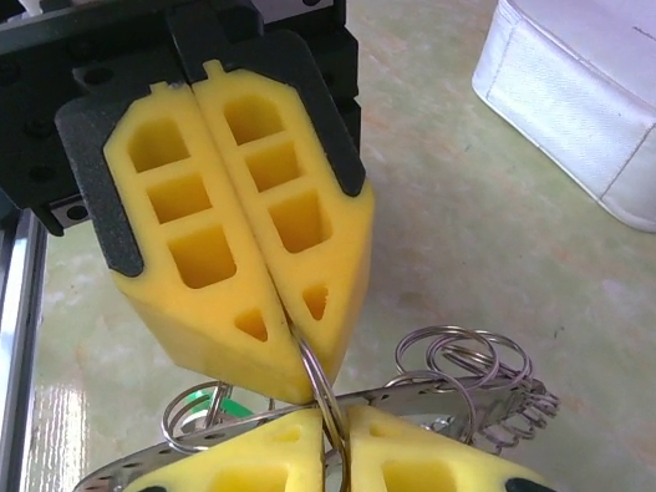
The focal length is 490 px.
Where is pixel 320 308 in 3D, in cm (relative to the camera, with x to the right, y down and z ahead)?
(-0.1, 1.1, 9.0)

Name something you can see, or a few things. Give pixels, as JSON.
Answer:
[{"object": "thin keyring", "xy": [319, 386]}]

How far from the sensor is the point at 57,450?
262mm

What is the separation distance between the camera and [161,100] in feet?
0.317

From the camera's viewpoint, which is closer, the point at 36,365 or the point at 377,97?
the point at 36,365

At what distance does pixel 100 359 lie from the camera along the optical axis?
296 mm

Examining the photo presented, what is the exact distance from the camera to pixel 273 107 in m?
0.099

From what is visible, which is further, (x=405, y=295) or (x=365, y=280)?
(x=405, y=295)

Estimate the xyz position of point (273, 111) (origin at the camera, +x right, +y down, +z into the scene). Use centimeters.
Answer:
(-1.1, -2.8, 9.9)

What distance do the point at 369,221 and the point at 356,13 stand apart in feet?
1.912

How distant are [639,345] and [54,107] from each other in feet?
1.207

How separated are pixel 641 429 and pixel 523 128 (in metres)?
0.279

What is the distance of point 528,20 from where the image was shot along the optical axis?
0.426 meters

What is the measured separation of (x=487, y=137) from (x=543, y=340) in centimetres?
21.4

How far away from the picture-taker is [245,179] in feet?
0.303

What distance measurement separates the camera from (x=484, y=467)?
67 millimetres

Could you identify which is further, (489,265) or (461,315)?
(489,265)

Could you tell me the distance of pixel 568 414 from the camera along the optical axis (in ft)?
0.974
